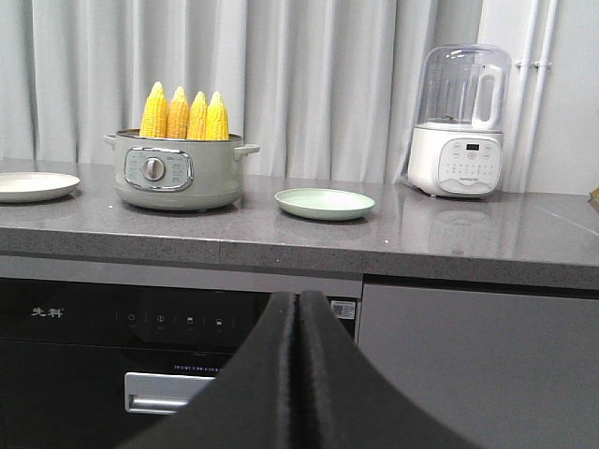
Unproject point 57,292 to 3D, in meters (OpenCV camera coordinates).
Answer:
(-0.386, 0.131, 0.755)

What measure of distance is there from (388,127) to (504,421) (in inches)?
30.96

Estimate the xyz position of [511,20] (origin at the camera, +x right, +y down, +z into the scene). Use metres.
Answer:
(0.551, -0.496, 1.235)

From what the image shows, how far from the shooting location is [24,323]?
2.524 ft

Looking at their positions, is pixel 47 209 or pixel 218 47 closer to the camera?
pixel 47 209

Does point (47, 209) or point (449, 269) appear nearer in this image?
point (449, 269)

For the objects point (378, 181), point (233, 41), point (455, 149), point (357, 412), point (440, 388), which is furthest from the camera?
point (378, 181)

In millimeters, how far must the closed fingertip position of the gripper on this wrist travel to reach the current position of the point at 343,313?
655

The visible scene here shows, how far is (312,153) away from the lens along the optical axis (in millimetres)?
1327

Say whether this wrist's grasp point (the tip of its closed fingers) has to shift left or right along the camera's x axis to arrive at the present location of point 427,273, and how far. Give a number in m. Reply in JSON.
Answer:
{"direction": "right", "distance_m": 0.195}

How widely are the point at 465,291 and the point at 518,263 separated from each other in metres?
0.088

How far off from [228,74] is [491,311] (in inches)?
35.28

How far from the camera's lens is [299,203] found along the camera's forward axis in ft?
3.130

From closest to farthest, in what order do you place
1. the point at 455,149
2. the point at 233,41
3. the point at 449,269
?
the point at 449,269 < the point at 455,149 < the point at 233,41

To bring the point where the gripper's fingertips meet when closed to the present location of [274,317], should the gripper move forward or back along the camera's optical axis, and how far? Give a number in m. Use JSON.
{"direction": "back", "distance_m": 0.019}

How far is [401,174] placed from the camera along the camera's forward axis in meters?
1.318

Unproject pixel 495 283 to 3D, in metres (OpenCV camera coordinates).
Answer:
(0.304, 0.115, 0.736)

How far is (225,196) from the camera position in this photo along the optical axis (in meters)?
0.863

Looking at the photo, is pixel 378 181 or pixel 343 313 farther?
pixel 378 181

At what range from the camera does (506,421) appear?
0.791 metres

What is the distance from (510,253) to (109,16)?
114.4cm

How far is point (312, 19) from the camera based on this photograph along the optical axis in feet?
4.129

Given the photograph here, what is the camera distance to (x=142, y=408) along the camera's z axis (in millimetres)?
805

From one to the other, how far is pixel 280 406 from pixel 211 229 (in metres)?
0.710

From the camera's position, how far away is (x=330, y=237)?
0.766m

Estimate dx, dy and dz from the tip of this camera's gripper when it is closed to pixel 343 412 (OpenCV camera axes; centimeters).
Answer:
(0.6, -0.1, -5.2)

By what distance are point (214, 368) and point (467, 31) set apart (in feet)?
3.506
